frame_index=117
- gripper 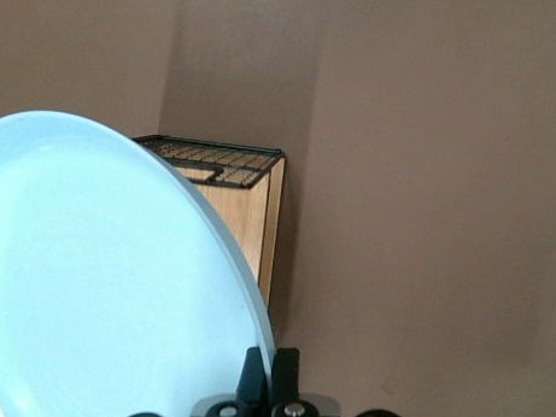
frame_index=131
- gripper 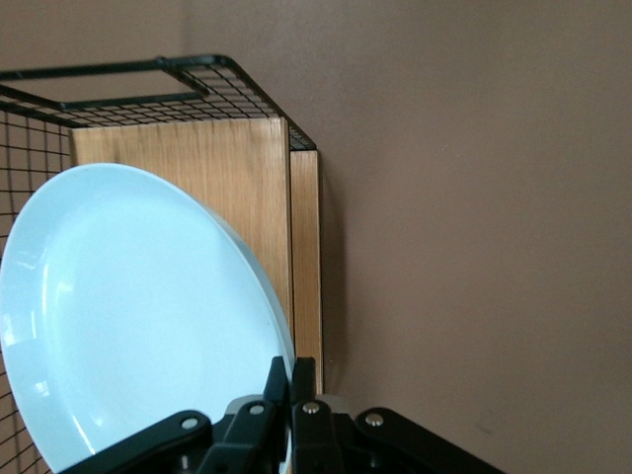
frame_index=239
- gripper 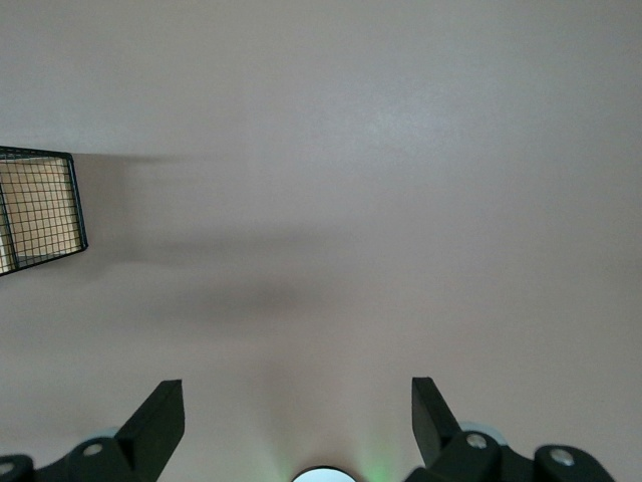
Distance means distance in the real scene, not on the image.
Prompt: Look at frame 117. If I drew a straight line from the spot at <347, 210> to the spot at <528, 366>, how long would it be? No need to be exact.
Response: 315 millimetres

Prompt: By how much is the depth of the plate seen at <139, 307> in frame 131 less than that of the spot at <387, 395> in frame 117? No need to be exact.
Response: 429 millimetres

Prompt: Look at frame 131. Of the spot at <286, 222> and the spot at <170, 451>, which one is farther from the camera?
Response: the spot at <286, 222>

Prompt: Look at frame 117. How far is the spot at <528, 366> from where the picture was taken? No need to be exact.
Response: 586 millimetres

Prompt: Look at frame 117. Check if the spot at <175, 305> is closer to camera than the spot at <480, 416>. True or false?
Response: true

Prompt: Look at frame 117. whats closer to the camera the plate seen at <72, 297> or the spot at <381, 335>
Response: the plate seen at <72, 297>

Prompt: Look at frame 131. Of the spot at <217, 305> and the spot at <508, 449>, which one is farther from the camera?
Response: the spot at <508, 449>

